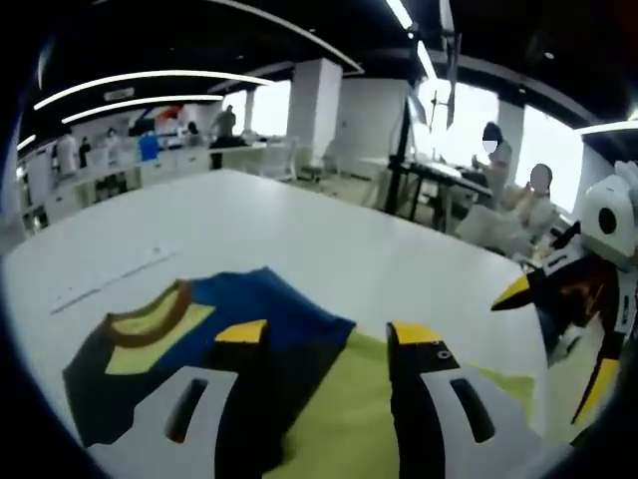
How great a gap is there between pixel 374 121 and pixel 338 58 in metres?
1.630

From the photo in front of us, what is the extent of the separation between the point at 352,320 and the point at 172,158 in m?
2.257

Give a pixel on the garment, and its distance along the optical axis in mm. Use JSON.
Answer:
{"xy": [299, 324], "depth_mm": 201}

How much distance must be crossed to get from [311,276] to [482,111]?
443.4cm

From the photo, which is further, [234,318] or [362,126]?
[362,126]

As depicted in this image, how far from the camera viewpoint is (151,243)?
293 mm

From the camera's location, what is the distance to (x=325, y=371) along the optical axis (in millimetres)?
159

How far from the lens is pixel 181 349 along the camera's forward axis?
0.144 meters

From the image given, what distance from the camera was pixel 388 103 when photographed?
12.126 feet

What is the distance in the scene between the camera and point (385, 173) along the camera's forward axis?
1.926m

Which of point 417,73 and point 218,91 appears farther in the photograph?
point 218,91

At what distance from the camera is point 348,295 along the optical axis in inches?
10.05

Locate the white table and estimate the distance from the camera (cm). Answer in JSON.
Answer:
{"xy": [329, 239], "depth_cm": 38.6}

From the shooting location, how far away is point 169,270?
24.4 cm

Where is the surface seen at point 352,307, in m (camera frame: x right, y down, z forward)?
(0.030, 0.086, 0.237)

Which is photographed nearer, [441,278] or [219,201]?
[441,278]

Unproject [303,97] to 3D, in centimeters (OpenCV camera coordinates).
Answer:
(-48.9, -289.1, 376.8)

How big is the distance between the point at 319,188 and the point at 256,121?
3420 millimetres

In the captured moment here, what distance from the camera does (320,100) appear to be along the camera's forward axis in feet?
11.988
